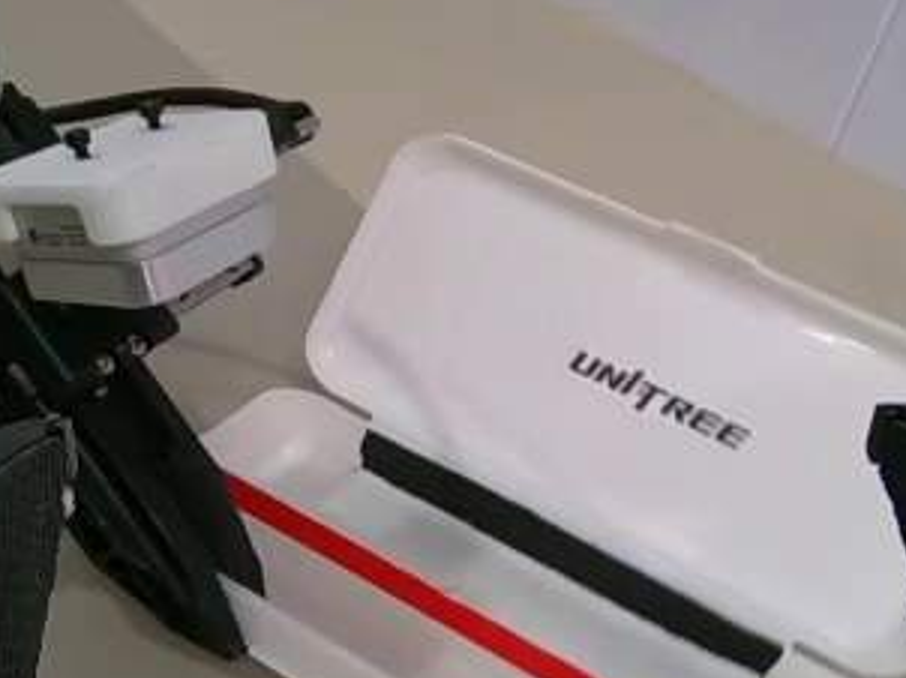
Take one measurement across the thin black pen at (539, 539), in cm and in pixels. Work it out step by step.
Physical span ≈ 12.8 cm
Edges: (364, 445), (771, 664)
Span in the image = √((771 - 364)² + (664 - 445)²) = 462 px
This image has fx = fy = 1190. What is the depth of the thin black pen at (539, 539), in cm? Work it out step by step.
Depth = focal length × physical span / span in the image = 1190 × 12.8 / 462 = 33.0 cm
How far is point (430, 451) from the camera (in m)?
0.35
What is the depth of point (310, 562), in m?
0.31
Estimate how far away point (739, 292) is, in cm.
33.1
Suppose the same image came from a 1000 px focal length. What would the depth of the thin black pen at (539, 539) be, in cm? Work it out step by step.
Depth = focal length × physical span / span in the image = 1000 × 12.8 / 462 = 27.7 cm
